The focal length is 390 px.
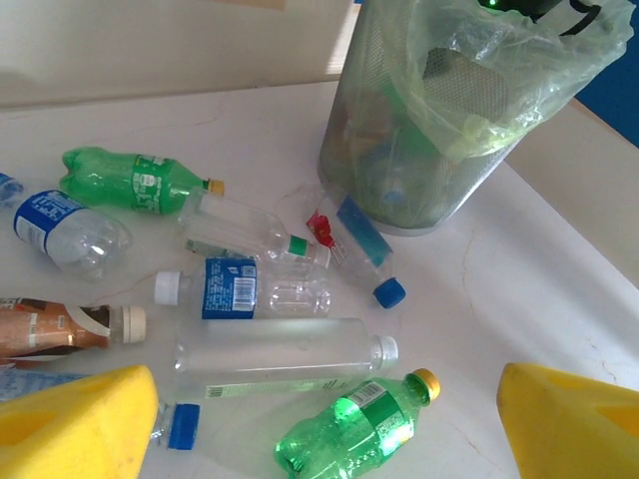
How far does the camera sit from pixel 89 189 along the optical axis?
396mm

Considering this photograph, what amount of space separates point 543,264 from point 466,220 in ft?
0.426

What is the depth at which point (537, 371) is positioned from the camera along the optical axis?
8.3 centimetres

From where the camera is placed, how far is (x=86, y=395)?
75 mm

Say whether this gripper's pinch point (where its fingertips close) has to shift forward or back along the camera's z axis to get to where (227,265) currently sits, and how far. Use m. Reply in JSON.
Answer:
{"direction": "forward", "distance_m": 0.264}

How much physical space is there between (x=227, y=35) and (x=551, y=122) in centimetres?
58.8

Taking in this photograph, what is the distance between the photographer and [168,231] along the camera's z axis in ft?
1.417

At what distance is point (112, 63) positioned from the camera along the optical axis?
1.735ft

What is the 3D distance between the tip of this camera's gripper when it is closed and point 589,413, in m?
0.052

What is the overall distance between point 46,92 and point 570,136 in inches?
32.71

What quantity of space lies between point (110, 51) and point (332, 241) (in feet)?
1.284

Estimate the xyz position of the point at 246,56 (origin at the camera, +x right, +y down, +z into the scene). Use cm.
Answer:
(-11.9, -29.3, 62.6)

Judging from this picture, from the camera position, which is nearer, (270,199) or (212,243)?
(212,243)

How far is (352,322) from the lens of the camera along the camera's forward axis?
0.372m

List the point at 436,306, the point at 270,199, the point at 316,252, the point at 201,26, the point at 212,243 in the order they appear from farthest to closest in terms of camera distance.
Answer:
the point at 201,26
the point at 270,199
the point at 436,306
the point at 316,252
the point at 212,243

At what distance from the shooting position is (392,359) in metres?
0.374

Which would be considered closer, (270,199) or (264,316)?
(264,316)

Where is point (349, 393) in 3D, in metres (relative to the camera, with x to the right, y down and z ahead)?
(0.026, 0.133, 0.335)

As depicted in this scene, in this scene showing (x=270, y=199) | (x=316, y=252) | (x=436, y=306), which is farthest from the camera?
(x=270, y=199)

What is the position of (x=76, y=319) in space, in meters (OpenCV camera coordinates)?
(-0.197, 0.065, 0.314)

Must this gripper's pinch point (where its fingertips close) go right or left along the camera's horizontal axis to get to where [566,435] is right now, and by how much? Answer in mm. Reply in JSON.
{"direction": "right", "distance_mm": 42}

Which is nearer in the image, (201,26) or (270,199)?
(270,199)

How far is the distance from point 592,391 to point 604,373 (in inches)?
20.80

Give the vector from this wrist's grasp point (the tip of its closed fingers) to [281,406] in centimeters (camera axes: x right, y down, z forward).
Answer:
(-3.7, 11.8, 26.3)

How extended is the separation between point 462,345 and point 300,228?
9.35 inches

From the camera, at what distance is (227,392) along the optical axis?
1.053 ft

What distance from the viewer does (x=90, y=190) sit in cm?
39.7
